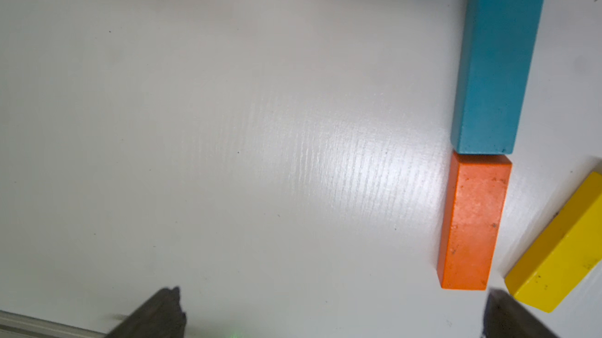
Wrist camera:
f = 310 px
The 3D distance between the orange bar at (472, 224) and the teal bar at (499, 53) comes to 9.5 centimeters.
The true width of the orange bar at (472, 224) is 3.2 centimeters.
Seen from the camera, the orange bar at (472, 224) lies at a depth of 18.4 centimeters.
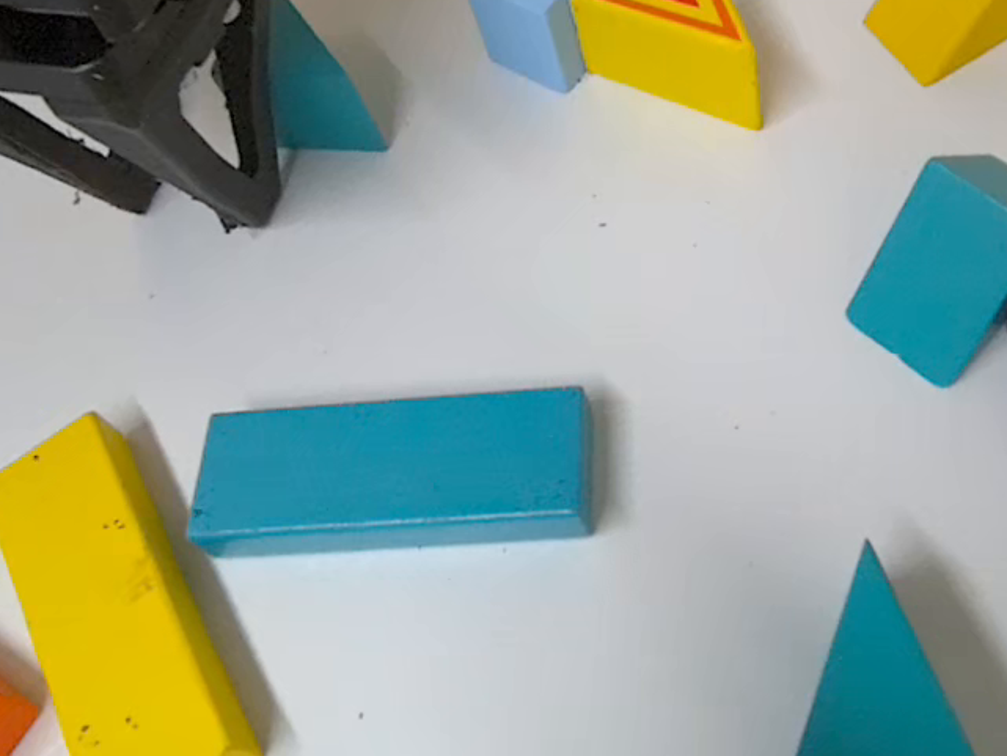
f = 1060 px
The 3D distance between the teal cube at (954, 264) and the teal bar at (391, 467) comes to 13.2 centimeters.
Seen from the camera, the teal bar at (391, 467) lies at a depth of 23.7 centimeters.
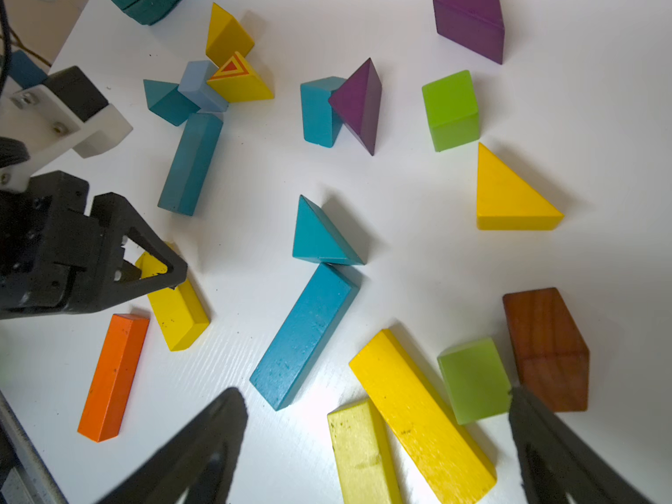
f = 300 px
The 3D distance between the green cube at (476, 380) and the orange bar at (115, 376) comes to 28.3 centimeters.
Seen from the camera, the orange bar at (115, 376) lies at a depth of 24.3 centimeters.
